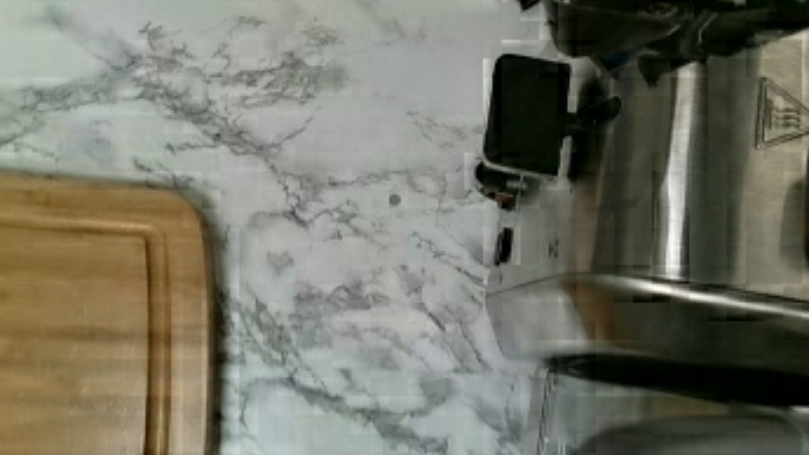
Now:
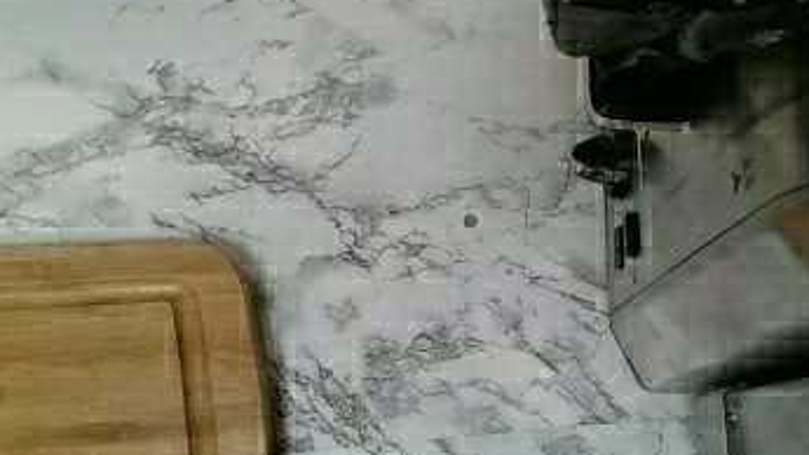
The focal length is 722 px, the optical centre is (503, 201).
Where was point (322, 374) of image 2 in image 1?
[258, 307]
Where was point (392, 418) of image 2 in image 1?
[309, 348]
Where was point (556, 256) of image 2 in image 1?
[459, 238]
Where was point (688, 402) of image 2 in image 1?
[534, 366]
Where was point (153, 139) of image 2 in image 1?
[140, 93]
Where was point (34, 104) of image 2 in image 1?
[39, 47]
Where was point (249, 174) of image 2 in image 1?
[217, 135]
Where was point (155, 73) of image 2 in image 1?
[146, 34]
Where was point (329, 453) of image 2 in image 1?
[257, 368]
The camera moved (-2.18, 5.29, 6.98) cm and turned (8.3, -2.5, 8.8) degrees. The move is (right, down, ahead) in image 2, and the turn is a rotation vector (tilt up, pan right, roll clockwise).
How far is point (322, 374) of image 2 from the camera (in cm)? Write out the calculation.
Match in image 1: (258, 307)
Lens distortion: small
With the camera's turn undone = (258, 307) rotated by (-8.3, 2.5, -8.8) degrees = (312, 450)
Parallax in y = 450 - 374 = 76 px
Pixels from centre = 450 - 201 = 249 px
Depth = (focal length × move down - pixels from centre × move ahead) / parallax = (722 × 5.29 - 249 × 6.98) / 76 = (3819.38 - 1738.02) / 76 = 2081.36 / 76 = 27.4 cm
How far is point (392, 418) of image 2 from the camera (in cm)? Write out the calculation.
Match in image 1: (309, 348)
Lens distortion: small
With the camera's turn undone = (309, 348) rotated by (-8.3, 2.5, -8.8) degrees = (368, 486)
Parallax in y = 486 - 418 = 68 px
Pixels from centre = 486 - 201 = 285 px
Depth = (focal length × move down - pixels from centre × move ahead) / parallax = (722 × 5.29 - 285 × 6.98) / 68 = (3819.38 - 1989.3) / 68 = 1830.08 / 68 = 26.9 cm
